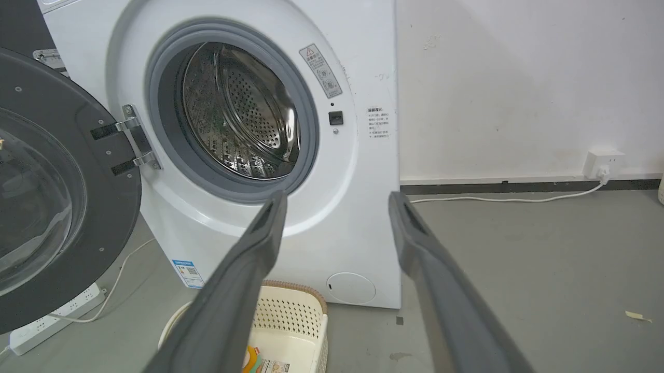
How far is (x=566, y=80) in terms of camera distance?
730mm

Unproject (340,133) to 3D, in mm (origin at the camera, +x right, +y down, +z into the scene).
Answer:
(17, -82, 419)

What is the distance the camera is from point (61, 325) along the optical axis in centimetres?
69.8

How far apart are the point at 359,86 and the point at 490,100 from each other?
658 mm

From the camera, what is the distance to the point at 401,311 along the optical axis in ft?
2.006

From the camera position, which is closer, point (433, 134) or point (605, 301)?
point (605, 301)

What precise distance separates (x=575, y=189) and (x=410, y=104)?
2.168 feet

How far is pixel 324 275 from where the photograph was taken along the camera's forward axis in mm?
575

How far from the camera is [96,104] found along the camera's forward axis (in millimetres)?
436

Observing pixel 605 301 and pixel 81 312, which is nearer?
pixel 605 301

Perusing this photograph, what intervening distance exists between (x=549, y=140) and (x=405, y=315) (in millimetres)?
747

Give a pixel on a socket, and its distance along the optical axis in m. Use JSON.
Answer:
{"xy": [602, 160], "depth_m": 0.787}

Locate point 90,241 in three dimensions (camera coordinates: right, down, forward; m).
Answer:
(-0.452, 0.110, 0.462)

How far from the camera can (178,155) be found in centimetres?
51.7

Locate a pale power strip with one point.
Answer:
[57,311]

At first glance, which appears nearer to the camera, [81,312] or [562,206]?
[81,312]

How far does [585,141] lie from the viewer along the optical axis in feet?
2.617

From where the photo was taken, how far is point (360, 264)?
21.02 inches

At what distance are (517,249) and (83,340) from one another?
1.237 m
